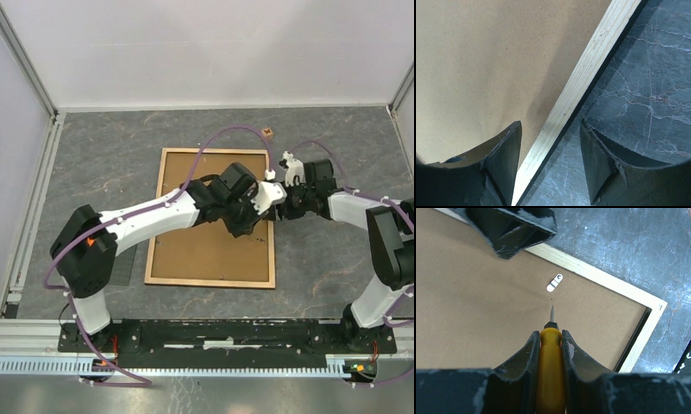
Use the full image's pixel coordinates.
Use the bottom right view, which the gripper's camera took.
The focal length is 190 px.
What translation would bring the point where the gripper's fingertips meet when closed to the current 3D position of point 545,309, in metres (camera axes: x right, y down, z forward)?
(-0.008, -0.020, 0.074)

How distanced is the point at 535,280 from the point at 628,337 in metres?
0.137

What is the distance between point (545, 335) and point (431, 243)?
17.3cm

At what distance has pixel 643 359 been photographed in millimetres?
256

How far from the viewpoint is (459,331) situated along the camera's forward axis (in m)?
0.223

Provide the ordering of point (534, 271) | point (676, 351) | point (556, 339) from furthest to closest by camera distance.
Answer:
point (676, 351), point (534, 271), point (556, 339)

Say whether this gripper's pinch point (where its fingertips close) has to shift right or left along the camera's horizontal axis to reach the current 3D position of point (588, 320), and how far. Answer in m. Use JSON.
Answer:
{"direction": "right", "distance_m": 0.044}

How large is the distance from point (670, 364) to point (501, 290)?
0.822ft

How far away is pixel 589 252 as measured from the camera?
223 millimetres

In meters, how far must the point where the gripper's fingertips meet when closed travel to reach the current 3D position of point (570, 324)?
0.082

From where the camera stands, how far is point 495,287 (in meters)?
0.215

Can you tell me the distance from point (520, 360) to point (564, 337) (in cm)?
4.3

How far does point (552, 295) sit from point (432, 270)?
137 millimetres

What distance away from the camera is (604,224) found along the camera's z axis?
0.715 feet

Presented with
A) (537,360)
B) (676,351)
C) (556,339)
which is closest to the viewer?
(537,360)

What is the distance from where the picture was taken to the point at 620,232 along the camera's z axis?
0.221 m

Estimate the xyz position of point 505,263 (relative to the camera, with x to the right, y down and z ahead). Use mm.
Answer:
(-55, -54, 210)

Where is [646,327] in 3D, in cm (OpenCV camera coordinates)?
(11.4, 2.1, 22.8)

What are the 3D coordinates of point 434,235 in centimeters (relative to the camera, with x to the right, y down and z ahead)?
(-12.9, -8.2, 20.0)

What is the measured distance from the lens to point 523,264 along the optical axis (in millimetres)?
211

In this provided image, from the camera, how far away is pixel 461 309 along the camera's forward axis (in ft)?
0.713

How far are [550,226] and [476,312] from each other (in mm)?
139

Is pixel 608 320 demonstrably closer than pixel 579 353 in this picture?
No

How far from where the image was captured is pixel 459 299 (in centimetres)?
21.5

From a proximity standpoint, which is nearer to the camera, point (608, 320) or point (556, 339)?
point (556, 339)

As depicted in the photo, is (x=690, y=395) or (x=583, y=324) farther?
(x=583, y=324)

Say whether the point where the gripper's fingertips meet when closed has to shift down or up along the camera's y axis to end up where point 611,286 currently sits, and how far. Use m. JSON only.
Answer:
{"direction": "up", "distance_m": 0.048}
